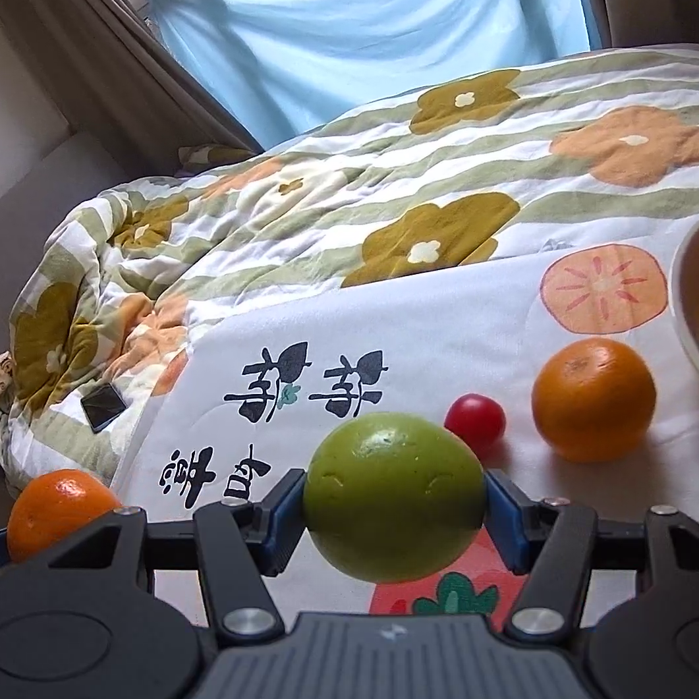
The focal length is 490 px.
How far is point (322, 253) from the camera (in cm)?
82.8
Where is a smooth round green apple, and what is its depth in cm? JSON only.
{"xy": [394, 488], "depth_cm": 11.8}
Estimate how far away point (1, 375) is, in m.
0.875
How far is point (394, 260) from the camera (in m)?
0.728
